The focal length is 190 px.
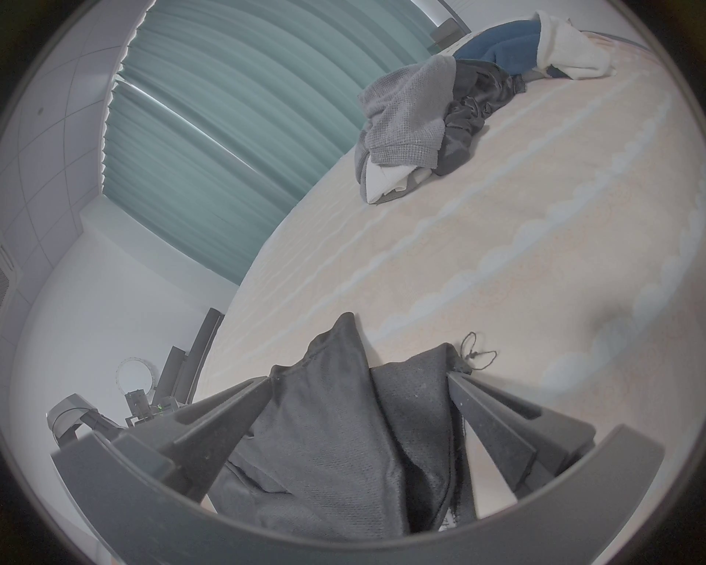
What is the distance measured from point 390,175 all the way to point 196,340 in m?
2.482

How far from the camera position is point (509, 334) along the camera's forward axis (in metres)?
0.080

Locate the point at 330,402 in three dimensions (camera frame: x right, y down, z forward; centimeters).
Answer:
(-1.6, 9.0, 12.8)

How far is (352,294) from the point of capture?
201 mm

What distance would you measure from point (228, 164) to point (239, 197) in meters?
0.305

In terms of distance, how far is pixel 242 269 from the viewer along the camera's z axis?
214.3cm

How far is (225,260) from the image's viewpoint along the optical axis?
2031mm

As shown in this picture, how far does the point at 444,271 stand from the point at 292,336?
21.2cm

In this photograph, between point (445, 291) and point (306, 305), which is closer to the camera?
point (445, 291)

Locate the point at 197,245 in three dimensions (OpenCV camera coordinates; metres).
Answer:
(-1.810, -0.438, 1.832)

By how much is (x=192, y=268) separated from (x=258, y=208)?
4.428ft

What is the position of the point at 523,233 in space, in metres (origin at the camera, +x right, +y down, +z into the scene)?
(0.111, -0.032, 0.096)

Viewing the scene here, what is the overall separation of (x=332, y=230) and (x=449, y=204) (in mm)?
233

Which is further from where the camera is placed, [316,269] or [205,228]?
[205,228]

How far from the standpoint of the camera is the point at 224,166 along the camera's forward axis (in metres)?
1.226

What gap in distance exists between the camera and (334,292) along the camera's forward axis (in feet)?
0.755

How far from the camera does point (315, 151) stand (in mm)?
1193

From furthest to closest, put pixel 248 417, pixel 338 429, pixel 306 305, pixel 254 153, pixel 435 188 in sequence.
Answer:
pixel 254 153 > pixel 306 305 > pixel 435 188 > pixel 338 429 > pixel 248 417

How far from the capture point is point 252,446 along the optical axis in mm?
164

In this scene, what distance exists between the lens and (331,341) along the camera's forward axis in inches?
6.63

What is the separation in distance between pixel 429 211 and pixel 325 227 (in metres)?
0.269

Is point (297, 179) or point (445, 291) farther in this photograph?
point (297, 179)

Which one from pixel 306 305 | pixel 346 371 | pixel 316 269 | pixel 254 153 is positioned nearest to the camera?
pixel 346 371
